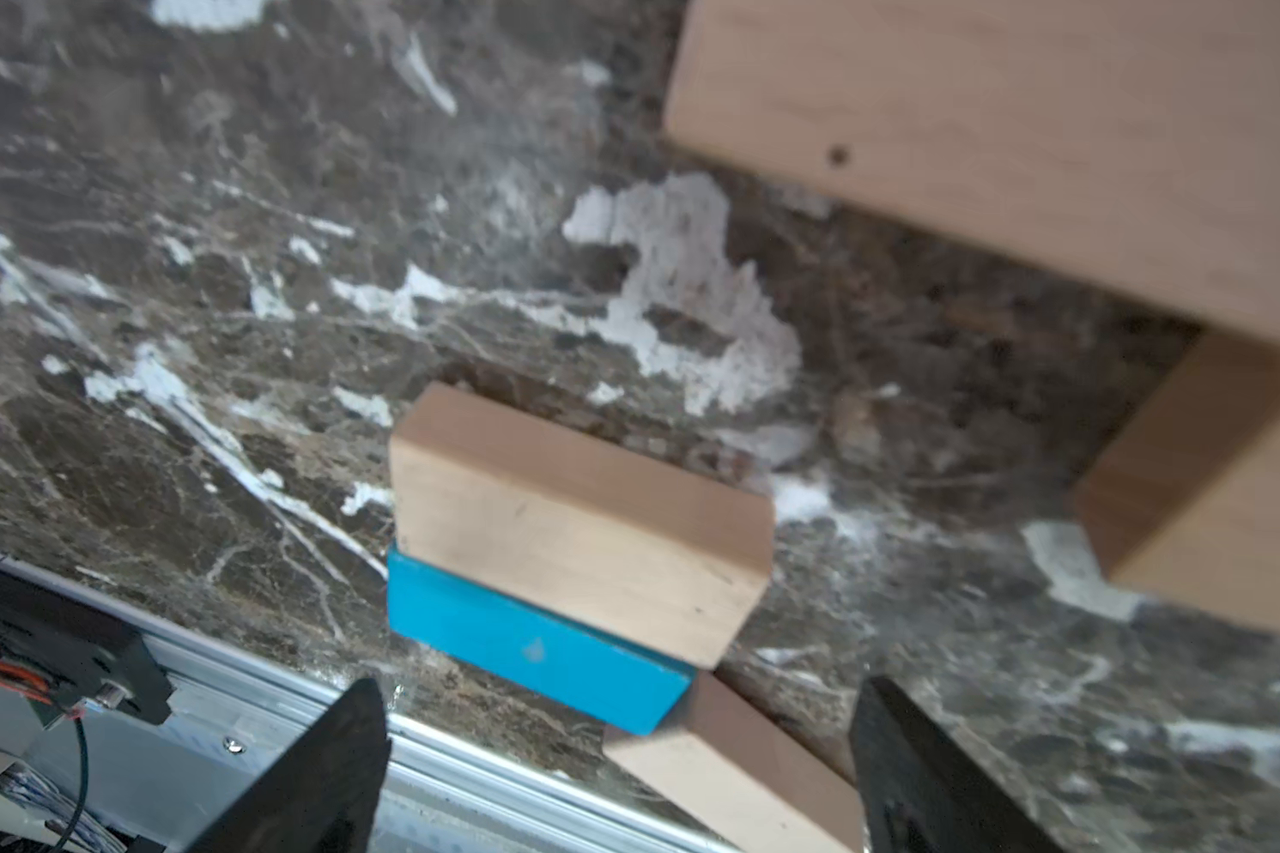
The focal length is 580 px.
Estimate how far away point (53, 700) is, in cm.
24.2
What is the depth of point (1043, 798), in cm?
12.4
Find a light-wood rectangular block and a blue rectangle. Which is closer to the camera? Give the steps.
Light-wood rectangular block: pixel (1261, 502), depth ~ 5.6 cm
Blue rectangle: pixel (580, 667), depth ~ 11.3 cm
Compare the depths: 5.6 < 11.3
Answer: light-wood rectangular block
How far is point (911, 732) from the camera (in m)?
0.08
